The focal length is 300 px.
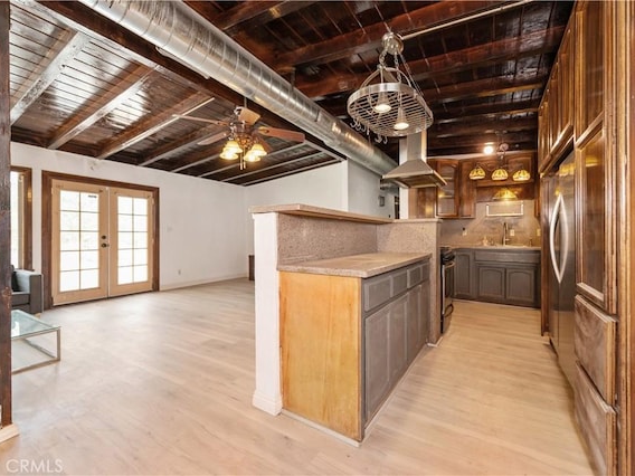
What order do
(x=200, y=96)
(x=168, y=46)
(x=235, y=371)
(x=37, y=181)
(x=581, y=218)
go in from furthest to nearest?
(x=37, y=181) → (x=200, y=96) → (x=235, y=371) → (x=168, y=46) → (x=581, y=218)

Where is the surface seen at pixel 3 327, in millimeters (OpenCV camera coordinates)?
(-1759, 506, 1749)

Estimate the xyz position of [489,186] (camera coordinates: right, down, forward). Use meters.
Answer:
(3.13, -0.95, 5.40)

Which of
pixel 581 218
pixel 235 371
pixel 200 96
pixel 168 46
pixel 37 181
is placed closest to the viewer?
pixel 581 218

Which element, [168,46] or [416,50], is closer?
[168,46]

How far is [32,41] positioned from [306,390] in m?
3.70

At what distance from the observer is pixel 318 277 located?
1.77 metres

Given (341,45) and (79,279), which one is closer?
(341,45)

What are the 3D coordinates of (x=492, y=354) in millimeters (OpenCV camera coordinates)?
(1673, 1115, 2826)

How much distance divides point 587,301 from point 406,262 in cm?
104

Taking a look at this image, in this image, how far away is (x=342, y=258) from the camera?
252cm

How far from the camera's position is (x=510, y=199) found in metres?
5.26

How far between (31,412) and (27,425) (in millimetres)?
157

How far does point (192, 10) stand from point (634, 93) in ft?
8.50

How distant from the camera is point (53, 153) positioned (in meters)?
4.96

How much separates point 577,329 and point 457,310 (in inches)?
116

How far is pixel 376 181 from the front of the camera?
25.4 ft

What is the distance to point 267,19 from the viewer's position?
240cm

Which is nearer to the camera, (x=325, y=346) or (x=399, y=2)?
(x=325, y=346)

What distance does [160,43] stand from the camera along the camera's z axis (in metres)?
2.14

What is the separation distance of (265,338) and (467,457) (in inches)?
51.1

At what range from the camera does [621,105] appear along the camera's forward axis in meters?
1.18

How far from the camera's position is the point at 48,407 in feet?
6.77
